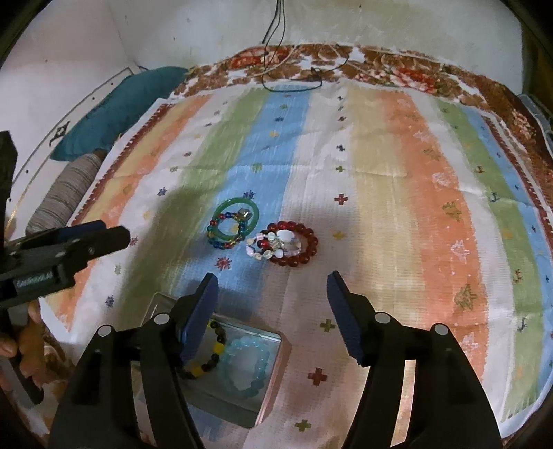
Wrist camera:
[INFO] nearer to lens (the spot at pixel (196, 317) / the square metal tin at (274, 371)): The spot at pixel (196, 317)
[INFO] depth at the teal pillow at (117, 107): 22.2 inches
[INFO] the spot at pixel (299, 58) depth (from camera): 25.4 inches
